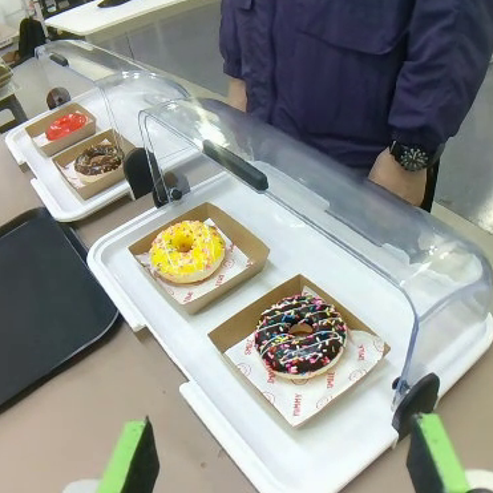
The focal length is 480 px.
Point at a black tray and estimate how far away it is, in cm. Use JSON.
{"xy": [19, 306], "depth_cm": 60.8}
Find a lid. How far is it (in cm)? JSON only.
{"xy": [441, 273], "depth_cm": 33.4}
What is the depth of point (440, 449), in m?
0.108
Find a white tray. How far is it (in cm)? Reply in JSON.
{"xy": [296, 468], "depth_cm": 39.8}
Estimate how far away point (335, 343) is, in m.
0.450
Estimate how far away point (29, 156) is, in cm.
84.9
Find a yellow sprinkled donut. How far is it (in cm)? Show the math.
Location: (188, 250)
Opposite edges: (150, 252), (225, 252)
Apparent size = 225 - 150 = 75 px
True size ≈ 9.1 cm
Distance from the camera = focal length × true size / apparent size = 480 × 9.1 / 75 = 58.2 cm
